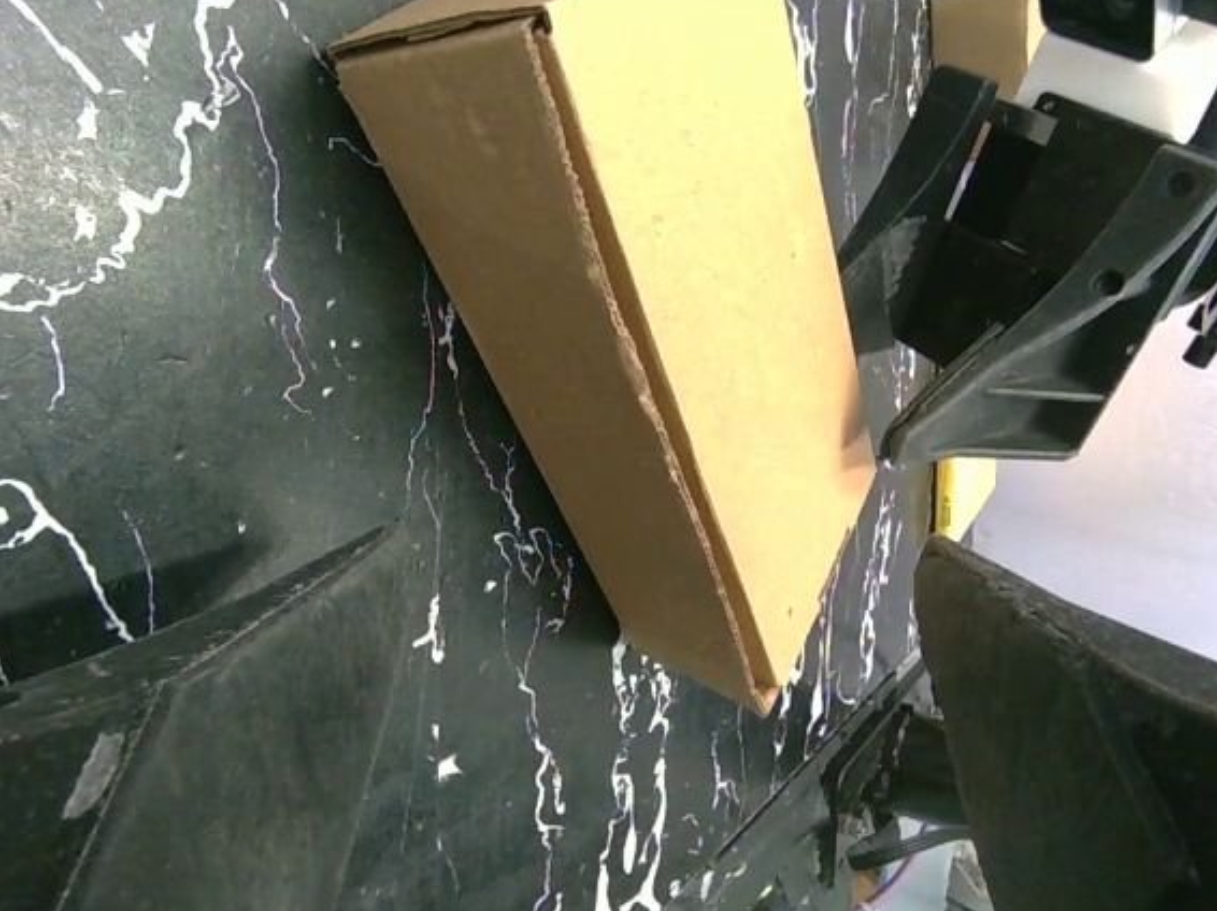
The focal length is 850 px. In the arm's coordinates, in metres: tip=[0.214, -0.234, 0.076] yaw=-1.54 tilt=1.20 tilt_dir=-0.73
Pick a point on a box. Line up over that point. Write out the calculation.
Box: at (583, 114)
Spot straight below the gripper: (407, 513)
Gap right in the image ≈ -0.010 m, ignoring height (the point only appears right of the landing spot because of the viewpoint)
Gap up in the image ≈ 0.073 m
Image right, in the arm's axes = (cos(yaw), sin(yaw)) = (cos(-1.54), sin(-1.54)) = (0.031, -1.000)
Image up, in the arm's axes = (-sin(yaw), cos(yaw)) = (1.000, 0.031)
Move = gap right × image right + gap up × image up = -0.010 × (0.031, -1.000) + 0.073 × (1.000, 0.031) = (0.073, 0.012) m
Target = tip + move = (0.214, -0.234) + (0.073, 0.012) = (0.287, -0.222) m
Length of the move = √(0.073² + 0.012²) = 0.074 m
Lined up before moving (within 0.02 m)? 0.074 ≥ 0.02, so no
